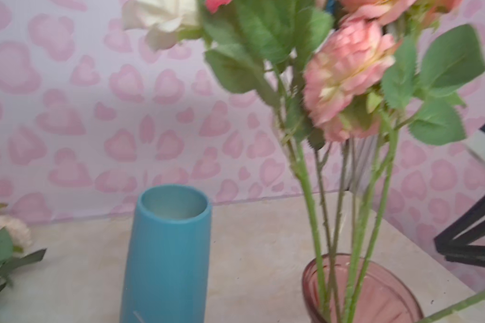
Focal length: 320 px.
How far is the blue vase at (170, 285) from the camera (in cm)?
31.2
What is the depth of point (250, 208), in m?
0.74
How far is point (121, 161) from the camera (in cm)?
61.3
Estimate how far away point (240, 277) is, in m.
0.55
